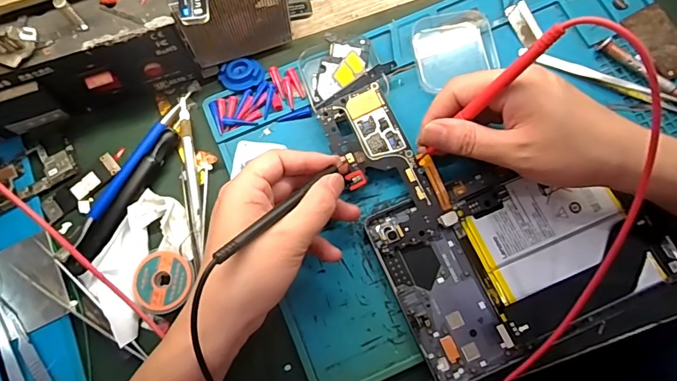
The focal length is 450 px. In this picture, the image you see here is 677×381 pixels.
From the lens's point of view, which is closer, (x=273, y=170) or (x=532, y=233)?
(x=273, y=170)

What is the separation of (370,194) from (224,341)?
152 mm

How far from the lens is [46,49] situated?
283 mm

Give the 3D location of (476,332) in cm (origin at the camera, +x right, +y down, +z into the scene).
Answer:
(9.5, 9.8, 32.1)

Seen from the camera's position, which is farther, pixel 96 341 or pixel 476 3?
pixel 476 3

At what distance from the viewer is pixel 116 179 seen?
13.61 inches

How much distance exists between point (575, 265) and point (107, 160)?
355mm

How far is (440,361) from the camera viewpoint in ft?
1.038

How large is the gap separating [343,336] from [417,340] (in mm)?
51

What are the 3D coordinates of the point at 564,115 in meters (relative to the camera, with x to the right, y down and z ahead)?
(0.130, -0.043, 0.262)

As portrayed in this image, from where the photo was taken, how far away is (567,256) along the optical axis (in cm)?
32.2

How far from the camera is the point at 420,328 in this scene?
1.051ft

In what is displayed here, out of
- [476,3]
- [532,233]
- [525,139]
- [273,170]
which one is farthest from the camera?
[476,3]

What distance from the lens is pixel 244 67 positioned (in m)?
0.364

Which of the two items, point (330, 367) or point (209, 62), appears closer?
point (330, 367)

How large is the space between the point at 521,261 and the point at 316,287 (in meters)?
0.148

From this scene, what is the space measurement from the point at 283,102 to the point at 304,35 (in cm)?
7.0

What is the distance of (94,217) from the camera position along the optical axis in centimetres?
33.8

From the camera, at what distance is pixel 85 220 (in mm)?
342

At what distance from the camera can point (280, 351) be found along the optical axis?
0.324m

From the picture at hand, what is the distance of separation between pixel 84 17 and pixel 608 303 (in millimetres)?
400

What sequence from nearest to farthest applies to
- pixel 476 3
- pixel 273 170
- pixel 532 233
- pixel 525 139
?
pixel 525 139, pixel 273 170, pixel 532 233, pixel 476 3

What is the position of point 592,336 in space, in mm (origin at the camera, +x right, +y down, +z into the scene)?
(177, 101, 327)
